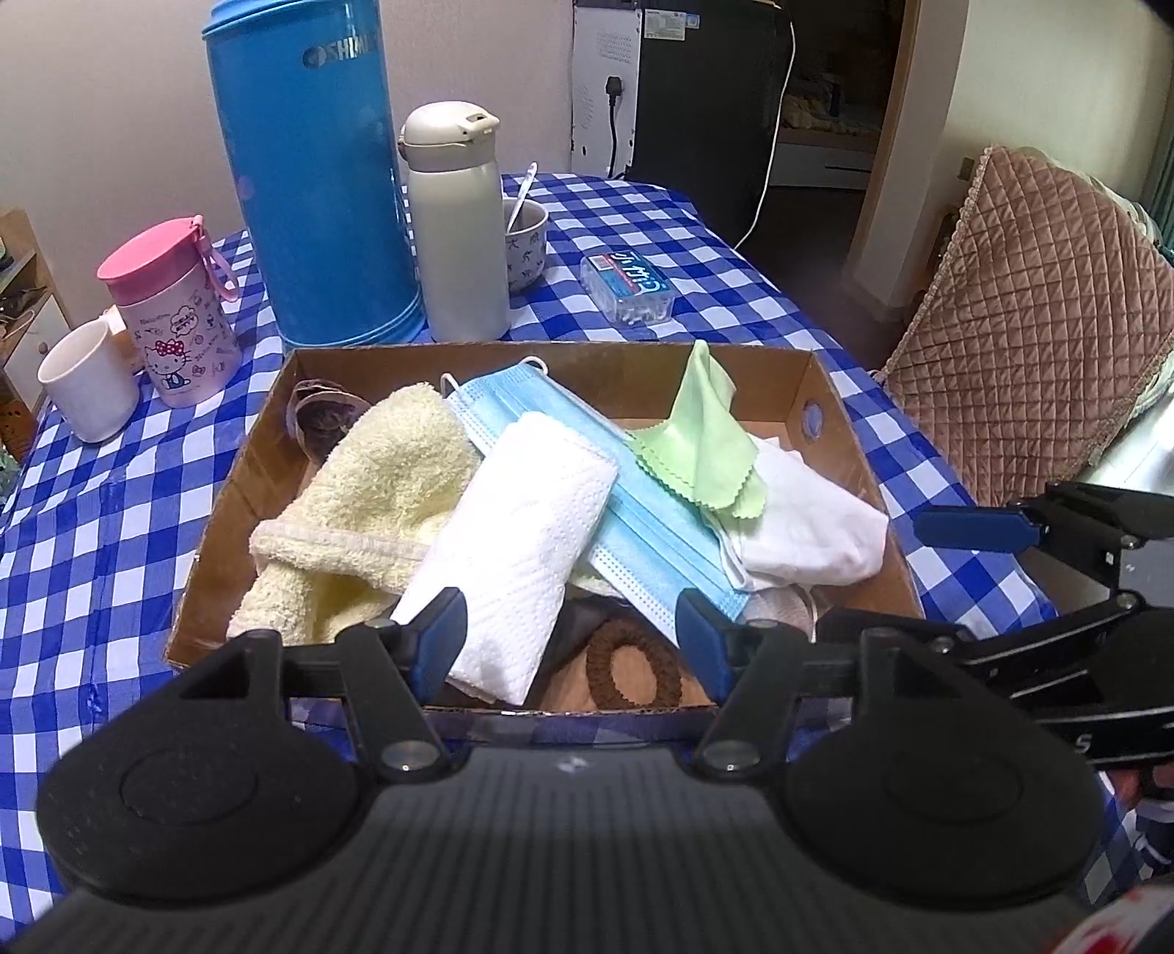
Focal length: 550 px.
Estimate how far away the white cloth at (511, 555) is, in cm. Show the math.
Actual size ≈ 5.4 cm
Edges: (449, 521), (564, 584)
Size in pixels = √((564 − 449)² + (584 − 521)²) = 131 px
Distance from the camera = focal length × actual size ÷ size in pixels = 550 × 5.4 ÷ 131 = 22.7 cm
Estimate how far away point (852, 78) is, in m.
2.53
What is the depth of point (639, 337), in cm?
43.2
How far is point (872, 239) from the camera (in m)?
1.73
